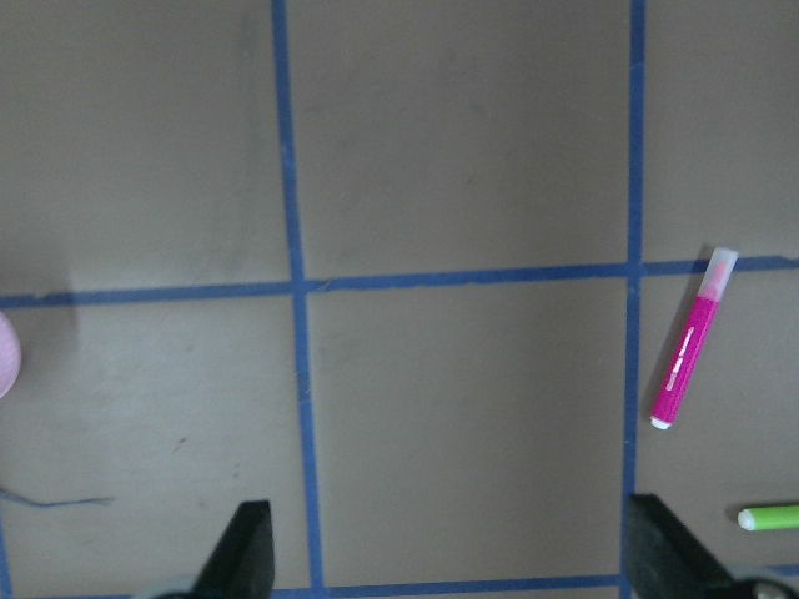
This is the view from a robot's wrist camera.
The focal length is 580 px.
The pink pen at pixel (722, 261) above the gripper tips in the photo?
Yes.
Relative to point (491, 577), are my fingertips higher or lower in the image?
In the image, the fingertips appear higher than point (491, 577).
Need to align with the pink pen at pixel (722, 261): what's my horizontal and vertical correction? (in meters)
I'd say 0.212 m to the right and 0.062 m up.
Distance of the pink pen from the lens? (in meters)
Around 0.406 m.
